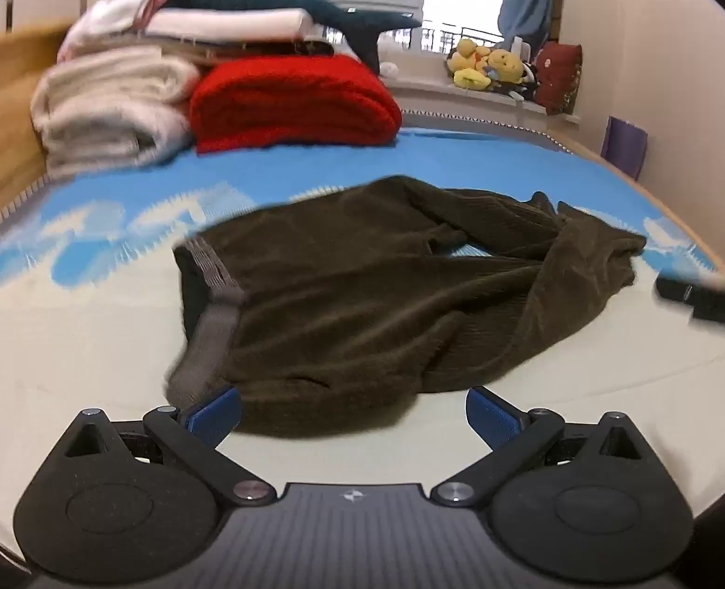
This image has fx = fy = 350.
**Question:** Could you estimate how far the spot at pixel 365,197 is from the camera in inches? Digits only.
**Answer:** 27.4

**Question:** From this vantage point, how far off is the spot at pixel 368,74 in inches? Digits only.
**Answer:** 39.1

**Question:** the camera and the spot at pixel 324,261 more than 11in apart? Yes or no?
**Answer:** yes

**Question:** Is the spot at pixel 375,305 nearer to the camera than the spot at pixel 90,263, or the other way round?
**Answer:** spot at pixel 375,305

**Question:** what depth is the spot at pixel 149,144 at
Use inches. Digits only.
**Answer:** 35.5

**Question:** If I'm looking through this camera, how far away is the spot at pixel 389,395 in inches? Digits only.
**Answer:** 14.0

